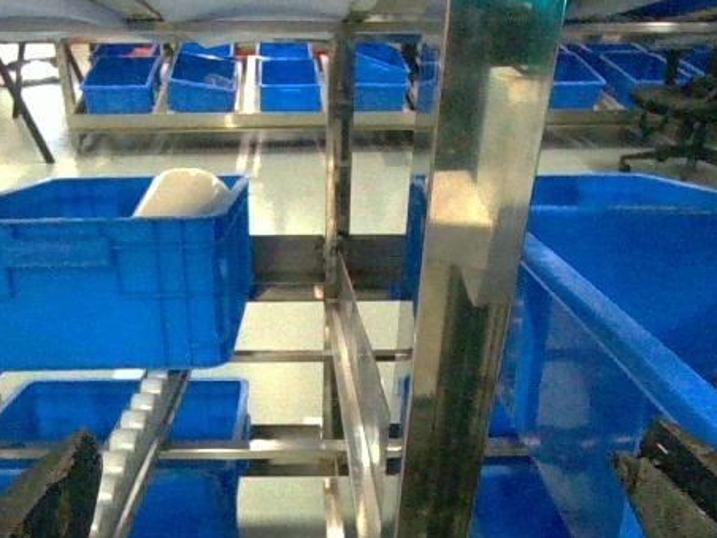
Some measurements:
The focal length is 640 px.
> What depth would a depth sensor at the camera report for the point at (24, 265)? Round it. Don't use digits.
Sixty centimetres
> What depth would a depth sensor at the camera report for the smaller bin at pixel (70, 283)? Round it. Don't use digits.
Sixty-one centimetres
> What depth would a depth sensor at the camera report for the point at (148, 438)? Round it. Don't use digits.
Fifty-six centimetres
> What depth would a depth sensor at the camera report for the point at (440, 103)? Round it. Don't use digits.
Twenty-two centimetres
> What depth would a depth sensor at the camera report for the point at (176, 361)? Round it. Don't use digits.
Sixty-five centimetres
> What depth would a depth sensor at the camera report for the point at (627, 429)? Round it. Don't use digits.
Thirty-three centimetres
